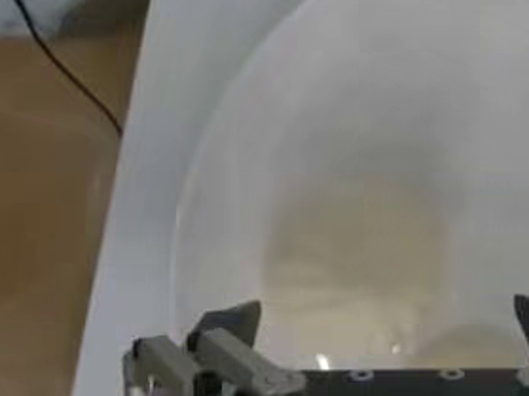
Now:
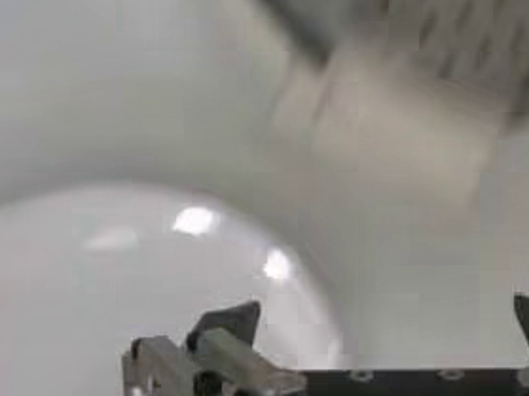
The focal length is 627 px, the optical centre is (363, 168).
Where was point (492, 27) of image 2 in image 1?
out of view
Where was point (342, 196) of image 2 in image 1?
out of view
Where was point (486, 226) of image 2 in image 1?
out of view
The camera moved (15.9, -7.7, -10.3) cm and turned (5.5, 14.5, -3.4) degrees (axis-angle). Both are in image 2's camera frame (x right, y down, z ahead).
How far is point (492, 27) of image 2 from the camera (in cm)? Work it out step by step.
Match in image 1: out of view, so can't triangulate
Estimated depth: about 34.6 cm
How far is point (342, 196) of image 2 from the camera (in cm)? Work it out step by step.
Match in image 1: out of view, so can't triangulate
Estimated depth: about 46.8 cm
